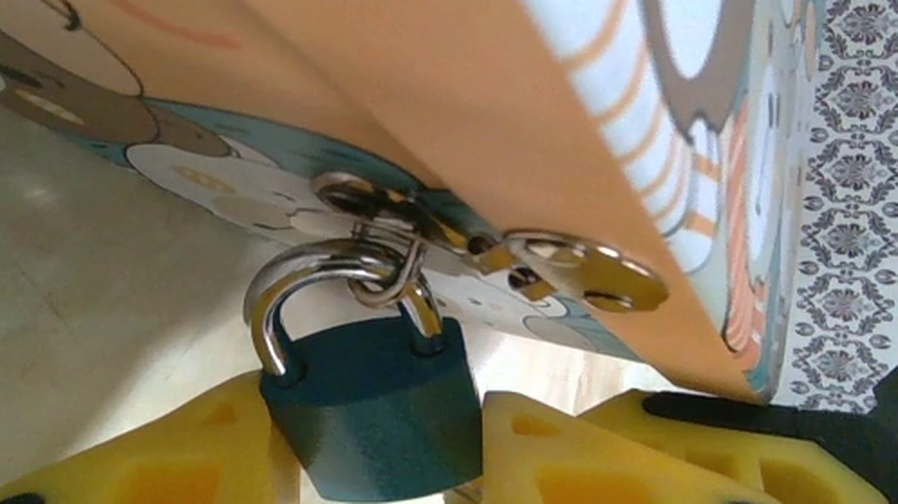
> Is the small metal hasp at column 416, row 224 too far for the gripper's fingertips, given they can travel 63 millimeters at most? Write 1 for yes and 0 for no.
0
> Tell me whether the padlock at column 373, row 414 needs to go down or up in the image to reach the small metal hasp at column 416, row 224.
Up
